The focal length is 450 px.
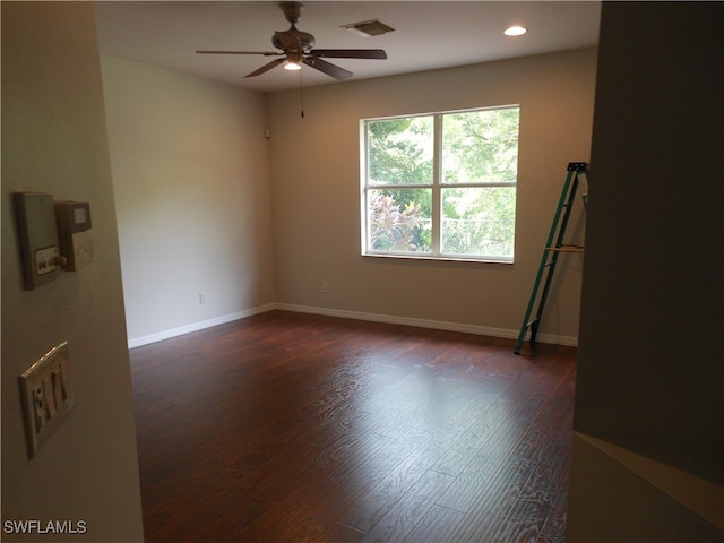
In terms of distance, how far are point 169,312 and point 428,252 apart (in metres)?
2.86

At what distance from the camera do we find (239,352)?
4.32 m

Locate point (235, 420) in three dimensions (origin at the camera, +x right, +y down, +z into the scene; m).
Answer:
(-0.81, 0.96, 2.92)

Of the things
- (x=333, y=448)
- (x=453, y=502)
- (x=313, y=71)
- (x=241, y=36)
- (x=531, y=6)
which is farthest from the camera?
(x=313, y=71)

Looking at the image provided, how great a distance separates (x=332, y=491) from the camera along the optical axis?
2166mm

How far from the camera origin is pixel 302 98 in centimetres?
544

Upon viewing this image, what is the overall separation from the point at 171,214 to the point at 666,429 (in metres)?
4.74

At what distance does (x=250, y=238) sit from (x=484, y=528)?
4.50 meters

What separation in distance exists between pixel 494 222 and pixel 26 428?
4506 mm

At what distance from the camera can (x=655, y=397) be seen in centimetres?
85

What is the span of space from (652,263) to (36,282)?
99 centimetres

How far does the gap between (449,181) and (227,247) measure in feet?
8.76

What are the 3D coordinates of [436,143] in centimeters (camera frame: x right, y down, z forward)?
(79, -136, 483)

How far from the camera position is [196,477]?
2289mm

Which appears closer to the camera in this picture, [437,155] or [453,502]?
[453,502]

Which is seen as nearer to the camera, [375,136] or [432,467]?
[432,467]

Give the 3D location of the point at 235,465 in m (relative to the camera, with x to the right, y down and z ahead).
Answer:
(-0.66, 1.02, 2.39)

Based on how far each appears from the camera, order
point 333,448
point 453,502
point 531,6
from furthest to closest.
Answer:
point 531,6
point 333,448
point 453,502

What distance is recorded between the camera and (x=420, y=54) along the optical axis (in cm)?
411

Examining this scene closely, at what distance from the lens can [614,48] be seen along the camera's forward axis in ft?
2.68

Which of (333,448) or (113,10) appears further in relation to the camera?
(113,10)

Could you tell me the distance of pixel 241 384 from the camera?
3541 mm

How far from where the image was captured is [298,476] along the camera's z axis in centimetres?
228
